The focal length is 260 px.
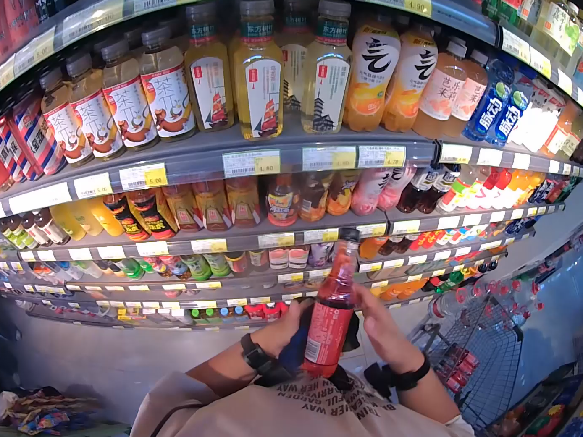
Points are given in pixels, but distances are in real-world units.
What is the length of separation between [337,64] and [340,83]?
0.095ft

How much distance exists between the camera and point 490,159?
42.2 centimetres

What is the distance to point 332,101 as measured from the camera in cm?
33.1

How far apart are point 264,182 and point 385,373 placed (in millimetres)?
452

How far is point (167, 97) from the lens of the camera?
0.985ft

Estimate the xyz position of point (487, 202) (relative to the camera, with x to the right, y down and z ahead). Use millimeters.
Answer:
(625, -53, 649)

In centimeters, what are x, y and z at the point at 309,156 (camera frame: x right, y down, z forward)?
(2.7, -9.3, 38.1)

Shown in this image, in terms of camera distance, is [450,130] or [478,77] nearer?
[478,77]

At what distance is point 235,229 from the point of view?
0.578m

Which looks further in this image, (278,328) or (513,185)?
(513,185)

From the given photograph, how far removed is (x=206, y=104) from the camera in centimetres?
33.4

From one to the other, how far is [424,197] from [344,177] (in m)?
0.265

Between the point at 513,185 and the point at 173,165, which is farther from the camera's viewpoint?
the point at 513,185

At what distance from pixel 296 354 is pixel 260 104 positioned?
36.4 cm

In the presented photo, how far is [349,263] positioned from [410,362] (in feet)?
0.613

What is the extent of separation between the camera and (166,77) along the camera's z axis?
0.905 ft

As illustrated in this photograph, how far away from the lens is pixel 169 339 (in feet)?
4.289

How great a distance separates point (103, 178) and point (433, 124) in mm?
580

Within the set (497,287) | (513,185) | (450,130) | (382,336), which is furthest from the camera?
(497,287)

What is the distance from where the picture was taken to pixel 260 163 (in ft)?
1.225

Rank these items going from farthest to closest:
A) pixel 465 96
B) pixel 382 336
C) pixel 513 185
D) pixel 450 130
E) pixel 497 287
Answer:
1. pixel 497 287
2. pixel 513 185
3. pixel 450 130
4. pixel 465 96
5. pixel 382 336

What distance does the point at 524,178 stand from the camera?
554 millimetres

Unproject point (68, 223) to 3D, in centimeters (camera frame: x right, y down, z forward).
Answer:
(-56.7, 1.1, 47.0)
